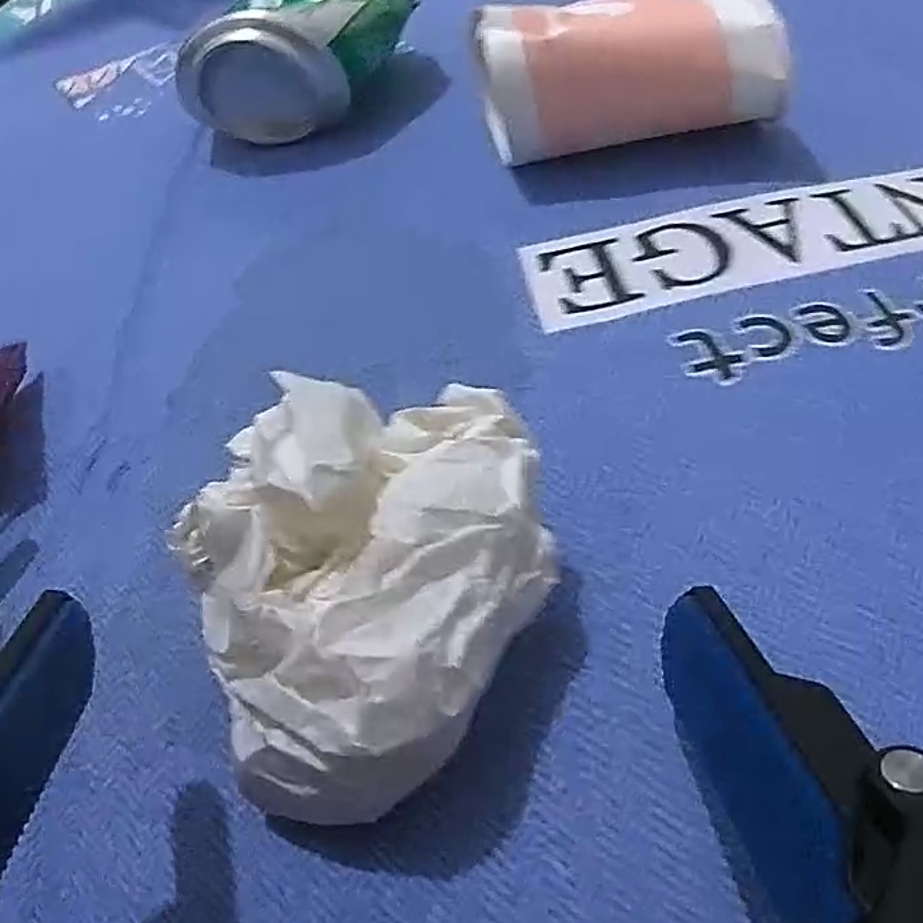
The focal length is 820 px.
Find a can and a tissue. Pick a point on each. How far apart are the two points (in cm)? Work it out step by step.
Can: at (297, 47), depth ≈ 25.9 cm
Tissue: at (370, 586), depth ≈ 10.6 cm
Gap across the image ≈ 14.5 cm
Depth gap = 25.9 − 10.6 = 15.3 cm
Distance = √(gap across the image² + depth gap²) = √(14.5² + 15.3²) = 21.1 cm
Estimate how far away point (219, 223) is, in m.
0.27
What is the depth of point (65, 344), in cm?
24.0
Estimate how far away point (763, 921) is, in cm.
9.0
